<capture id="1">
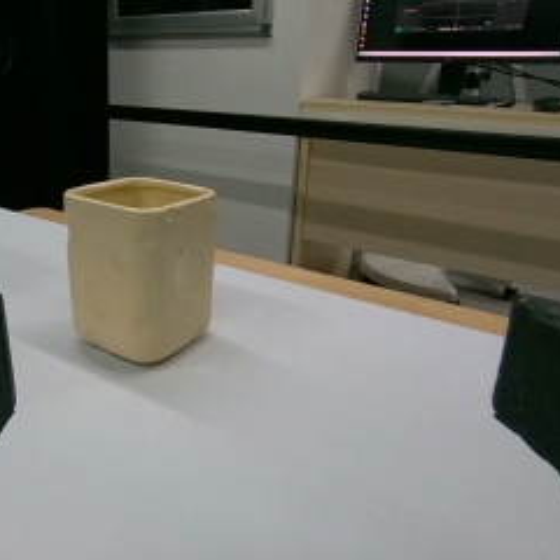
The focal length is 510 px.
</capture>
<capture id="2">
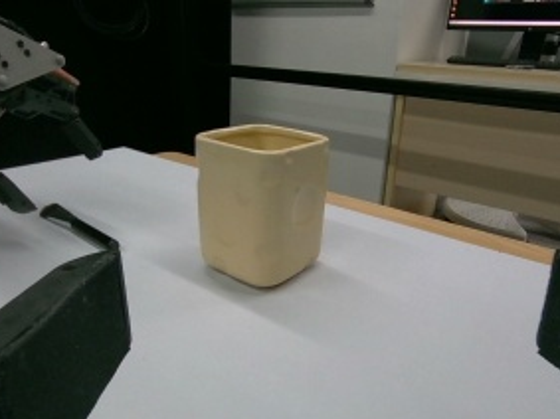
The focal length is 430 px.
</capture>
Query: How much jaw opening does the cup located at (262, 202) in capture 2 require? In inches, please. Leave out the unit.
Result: 3.8
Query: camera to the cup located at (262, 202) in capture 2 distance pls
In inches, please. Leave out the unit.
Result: 11.6
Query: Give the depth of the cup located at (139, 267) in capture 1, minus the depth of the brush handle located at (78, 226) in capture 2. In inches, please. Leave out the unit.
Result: -3.9
